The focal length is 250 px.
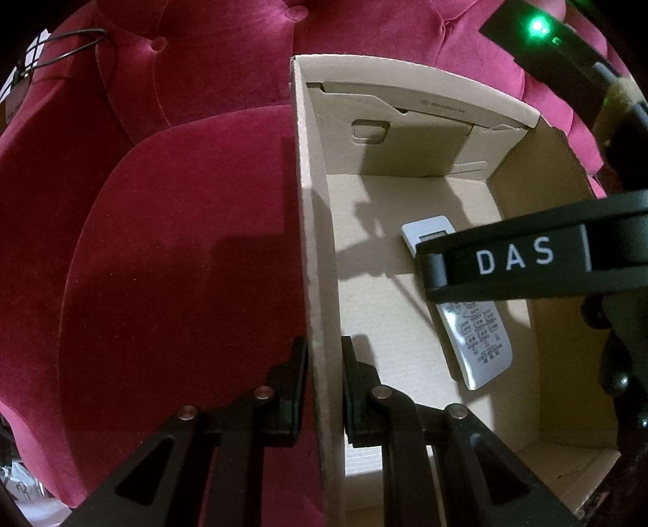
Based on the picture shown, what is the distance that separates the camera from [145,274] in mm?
182

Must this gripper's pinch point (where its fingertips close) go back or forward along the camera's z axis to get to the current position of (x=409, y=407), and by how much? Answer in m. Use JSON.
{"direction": "back", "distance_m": 0.062}

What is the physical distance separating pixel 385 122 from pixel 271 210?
0.388ft

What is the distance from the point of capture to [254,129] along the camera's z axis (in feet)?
0.822

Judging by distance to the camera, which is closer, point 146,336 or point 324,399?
point 324,399

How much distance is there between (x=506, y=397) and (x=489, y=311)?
83mm

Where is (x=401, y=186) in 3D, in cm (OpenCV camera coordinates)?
(7.6, -8.6, 21.1)

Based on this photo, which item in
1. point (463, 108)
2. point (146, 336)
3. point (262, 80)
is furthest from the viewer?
point (262, 80)

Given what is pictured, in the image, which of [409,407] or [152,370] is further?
[152,370]

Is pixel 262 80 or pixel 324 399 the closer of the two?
pixel 324 399

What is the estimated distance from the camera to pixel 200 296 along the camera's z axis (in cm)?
17.6

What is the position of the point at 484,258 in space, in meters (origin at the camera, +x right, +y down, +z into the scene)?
(0.046, -0.006, 0.059)

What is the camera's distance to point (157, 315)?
17.0 cm

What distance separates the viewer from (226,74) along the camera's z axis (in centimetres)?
22.2

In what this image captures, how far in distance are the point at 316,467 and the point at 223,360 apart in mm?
98

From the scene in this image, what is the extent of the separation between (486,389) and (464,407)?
0.433ft

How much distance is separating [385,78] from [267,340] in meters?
0.194

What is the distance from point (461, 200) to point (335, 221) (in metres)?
0.132

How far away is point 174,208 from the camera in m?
0.207

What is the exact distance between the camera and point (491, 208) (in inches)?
8.21

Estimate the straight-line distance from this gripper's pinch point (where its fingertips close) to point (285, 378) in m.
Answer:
0.047

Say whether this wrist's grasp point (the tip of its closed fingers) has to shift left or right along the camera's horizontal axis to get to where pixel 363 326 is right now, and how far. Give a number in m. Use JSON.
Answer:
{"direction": "right", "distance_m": 0.032}

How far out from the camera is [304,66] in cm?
11.0

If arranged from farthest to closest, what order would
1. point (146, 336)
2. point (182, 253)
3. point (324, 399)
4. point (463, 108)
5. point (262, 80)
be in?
point (262, 80) → point (182, 253) → point (146, 336) → point (463, 108) → point (324, 399)

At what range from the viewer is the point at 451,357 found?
163 mm

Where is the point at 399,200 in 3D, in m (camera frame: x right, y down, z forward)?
(0.072, -0.070, 0.205)

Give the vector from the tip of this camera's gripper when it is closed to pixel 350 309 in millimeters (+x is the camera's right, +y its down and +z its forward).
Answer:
(23, -14, 44)
